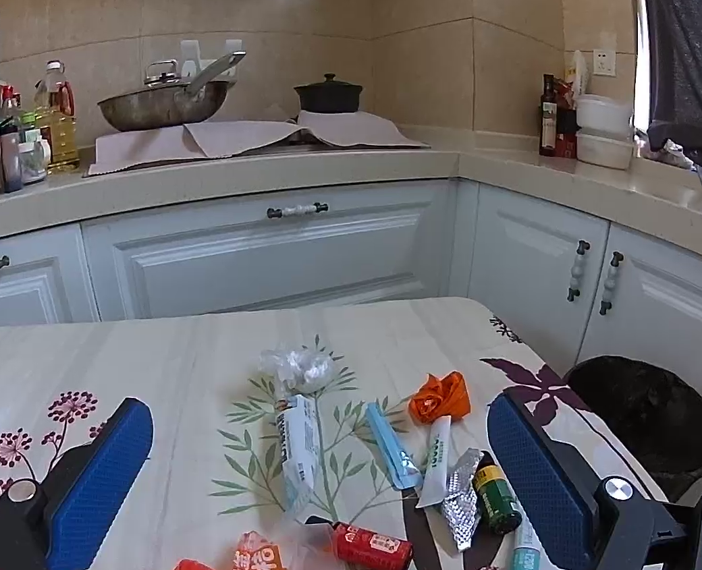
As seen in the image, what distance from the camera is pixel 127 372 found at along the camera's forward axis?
0.40m

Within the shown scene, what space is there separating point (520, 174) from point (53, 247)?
0.86 meters

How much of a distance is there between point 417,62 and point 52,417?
1224mm

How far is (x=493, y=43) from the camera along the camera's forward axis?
0.93 meters

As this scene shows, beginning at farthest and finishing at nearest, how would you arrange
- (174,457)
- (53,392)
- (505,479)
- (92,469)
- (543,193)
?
1. (543,193)
2. (53,392)
3. (174,457)
4. (505,479)
5. (92,469)

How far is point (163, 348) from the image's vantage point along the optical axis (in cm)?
44.3

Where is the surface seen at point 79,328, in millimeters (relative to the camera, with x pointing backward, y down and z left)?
(-472, 60, 365)

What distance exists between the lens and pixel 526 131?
108.4 centimetres

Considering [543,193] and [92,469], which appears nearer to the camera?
[92,469]

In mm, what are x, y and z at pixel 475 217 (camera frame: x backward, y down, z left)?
(-916, -154, -288)

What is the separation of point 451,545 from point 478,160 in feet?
2.56

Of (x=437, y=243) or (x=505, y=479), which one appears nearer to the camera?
(x=505, y=479)

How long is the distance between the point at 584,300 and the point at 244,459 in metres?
0.67

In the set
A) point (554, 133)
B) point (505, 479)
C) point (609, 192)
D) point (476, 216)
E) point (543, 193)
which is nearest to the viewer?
point (505, 479)

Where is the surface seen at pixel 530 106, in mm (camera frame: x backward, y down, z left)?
(-1066, -523, -542)

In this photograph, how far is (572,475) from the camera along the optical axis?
2.88 inches

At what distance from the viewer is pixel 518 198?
0.79 meters

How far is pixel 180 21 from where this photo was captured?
3.122 feet

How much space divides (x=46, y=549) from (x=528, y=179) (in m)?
0.84

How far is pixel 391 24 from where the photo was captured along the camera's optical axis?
1156mm

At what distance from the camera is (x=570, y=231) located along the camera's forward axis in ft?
2.28

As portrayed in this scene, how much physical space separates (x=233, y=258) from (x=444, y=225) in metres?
0.50
